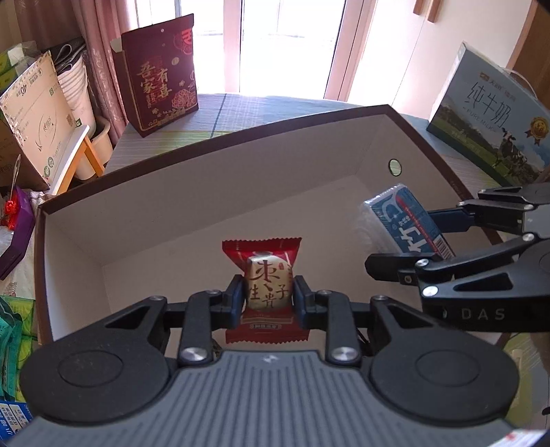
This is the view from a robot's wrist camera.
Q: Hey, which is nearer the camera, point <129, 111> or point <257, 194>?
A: Point <257, 194>.
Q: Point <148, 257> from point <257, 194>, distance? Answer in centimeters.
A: 13.5 centimetres.
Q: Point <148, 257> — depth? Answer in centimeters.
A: 24.8 centimetres.
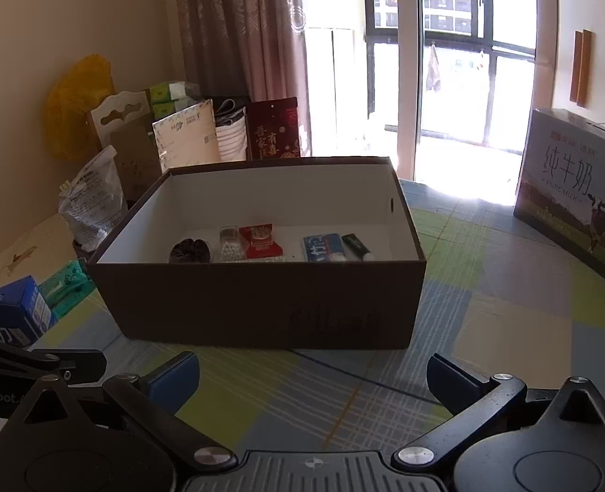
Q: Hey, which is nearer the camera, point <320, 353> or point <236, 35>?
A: Point <320, 353>.
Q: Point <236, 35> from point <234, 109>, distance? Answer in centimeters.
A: 46.9 centimetres.
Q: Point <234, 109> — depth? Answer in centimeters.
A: 152.4 centimetres.
